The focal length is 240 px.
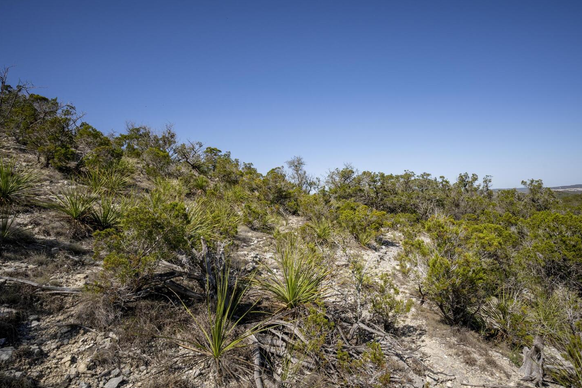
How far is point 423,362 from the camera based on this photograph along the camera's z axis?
13.0ft

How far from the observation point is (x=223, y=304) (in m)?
3.35

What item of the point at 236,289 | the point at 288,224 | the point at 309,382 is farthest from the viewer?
the point at 288,224

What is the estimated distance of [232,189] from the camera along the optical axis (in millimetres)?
12207

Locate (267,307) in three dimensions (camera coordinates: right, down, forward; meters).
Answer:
(-0.42, 2.10, 4.49)

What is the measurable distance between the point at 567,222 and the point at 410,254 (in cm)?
422

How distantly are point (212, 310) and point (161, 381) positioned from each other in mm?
1165

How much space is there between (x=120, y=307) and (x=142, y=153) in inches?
506

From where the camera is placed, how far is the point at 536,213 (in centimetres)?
717

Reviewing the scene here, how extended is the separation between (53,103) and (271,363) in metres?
15.8

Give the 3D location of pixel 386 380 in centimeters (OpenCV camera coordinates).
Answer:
(111, 214, 275)

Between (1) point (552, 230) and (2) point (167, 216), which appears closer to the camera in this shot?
(2) point (167, 216)

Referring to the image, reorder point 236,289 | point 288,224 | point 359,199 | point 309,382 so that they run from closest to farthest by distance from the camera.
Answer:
point 309,382, point 236,289, point 288,224, point 359,199

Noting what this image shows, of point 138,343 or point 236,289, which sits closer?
point 138,343

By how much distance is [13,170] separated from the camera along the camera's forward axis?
6.17m

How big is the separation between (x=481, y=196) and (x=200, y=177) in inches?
698

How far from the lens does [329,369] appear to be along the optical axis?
3.30 metres

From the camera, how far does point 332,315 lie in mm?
4356

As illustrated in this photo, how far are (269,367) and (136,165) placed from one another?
525 inches

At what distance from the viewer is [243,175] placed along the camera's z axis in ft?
49.5

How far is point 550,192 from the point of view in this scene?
13.7 m

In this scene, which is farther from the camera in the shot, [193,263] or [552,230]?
[552,230]

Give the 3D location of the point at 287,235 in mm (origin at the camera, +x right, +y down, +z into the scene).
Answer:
(-69, 1244, 7234)
